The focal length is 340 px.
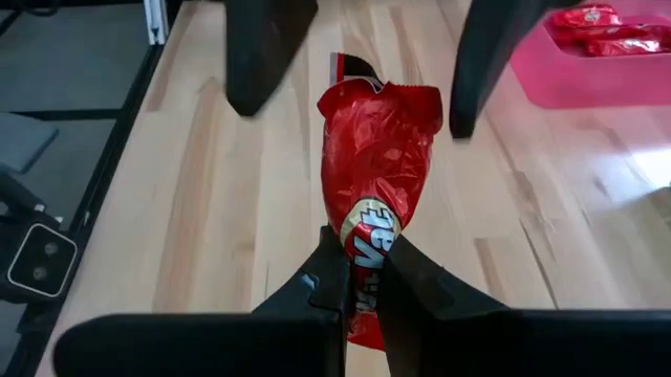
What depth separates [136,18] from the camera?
490 millimetres

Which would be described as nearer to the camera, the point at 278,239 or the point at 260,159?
the point at 278,239

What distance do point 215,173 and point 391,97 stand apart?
259 mm

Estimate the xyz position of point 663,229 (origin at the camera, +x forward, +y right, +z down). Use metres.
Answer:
(0.277, 0.269, 0.036)

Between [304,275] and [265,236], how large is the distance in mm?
217

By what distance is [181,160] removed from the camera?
33.0 cm

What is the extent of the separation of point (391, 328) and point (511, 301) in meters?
0.209

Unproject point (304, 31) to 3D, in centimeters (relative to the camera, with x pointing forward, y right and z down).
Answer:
(12.2, -1.0, -5.5)

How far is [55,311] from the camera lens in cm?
24.8

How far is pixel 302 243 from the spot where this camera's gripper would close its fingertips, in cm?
17.4

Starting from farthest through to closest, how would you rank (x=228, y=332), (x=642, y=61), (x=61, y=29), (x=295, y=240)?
(x=61, y=29)
(x=642, y=61)
(x=295, y=240)
(x=228, y=332)

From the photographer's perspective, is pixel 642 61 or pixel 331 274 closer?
pixel 331 274

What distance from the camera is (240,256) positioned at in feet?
0.893

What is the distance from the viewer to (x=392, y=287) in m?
0.078

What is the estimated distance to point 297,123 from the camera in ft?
1.161

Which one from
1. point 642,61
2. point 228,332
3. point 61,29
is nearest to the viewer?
point 228,332

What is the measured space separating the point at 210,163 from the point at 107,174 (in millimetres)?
97

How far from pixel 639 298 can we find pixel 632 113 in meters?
0.211

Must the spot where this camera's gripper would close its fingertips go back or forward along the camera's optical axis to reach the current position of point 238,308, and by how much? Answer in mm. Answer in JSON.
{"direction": "forward", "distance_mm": 140}

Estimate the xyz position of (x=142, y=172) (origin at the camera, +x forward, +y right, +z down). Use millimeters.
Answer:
(322, -181, -13)

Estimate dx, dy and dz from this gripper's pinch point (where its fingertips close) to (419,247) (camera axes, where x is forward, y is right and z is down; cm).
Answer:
(16.4, 5.8, 3.0)

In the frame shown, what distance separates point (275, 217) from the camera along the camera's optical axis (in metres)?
0.292

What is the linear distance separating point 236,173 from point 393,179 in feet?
0.839

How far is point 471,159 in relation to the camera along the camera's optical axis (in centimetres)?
32.3

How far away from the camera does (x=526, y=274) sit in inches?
10.17

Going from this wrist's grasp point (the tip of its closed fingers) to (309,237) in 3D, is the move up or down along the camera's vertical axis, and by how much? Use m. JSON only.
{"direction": "down", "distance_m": 0.023}

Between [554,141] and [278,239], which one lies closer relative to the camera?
[278,239]
